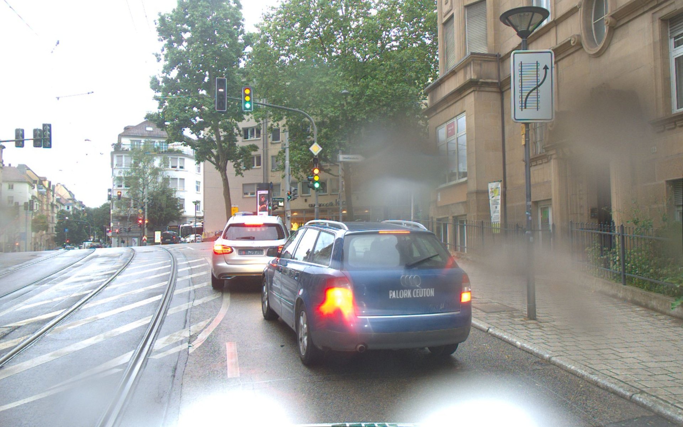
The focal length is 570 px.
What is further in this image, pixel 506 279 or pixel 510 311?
pixel 506 279

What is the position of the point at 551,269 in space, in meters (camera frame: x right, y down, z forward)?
(5.07, 1.39, 14.25)

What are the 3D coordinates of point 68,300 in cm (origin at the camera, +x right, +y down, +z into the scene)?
(-513, 159, 1058)

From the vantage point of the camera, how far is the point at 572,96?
14791 millimetres

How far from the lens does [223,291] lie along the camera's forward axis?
37.8 feet

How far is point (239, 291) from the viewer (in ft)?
38.3

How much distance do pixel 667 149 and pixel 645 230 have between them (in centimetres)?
212

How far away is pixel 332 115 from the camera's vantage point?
140ft

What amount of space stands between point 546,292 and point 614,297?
1135 mm

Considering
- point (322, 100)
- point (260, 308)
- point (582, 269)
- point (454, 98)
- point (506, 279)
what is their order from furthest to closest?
point (322, 100)
point (454, 98)
point (506, 279)
point (582, 269)
point (260, 308)

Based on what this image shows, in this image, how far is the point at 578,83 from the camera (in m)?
14.6

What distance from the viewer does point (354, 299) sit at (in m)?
5.32

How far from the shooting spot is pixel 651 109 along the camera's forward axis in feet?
39.7

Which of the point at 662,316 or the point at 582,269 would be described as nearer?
the point at 662,316

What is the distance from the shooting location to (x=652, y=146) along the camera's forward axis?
39.6 feet

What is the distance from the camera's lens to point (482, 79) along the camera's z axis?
18.0 m

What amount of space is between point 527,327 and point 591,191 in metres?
7.87

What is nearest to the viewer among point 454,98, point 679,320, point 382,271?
point 382,271

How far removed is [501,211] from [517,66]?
916cm

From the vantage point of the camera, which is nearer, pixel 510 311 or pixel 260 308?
pixel 510 311

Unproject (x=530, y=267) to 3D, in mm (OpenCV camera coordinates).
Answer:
(4970, 1492, 15568)

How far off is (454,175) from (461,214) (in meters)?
3.06

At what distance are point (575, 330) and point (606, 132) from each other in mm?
6527
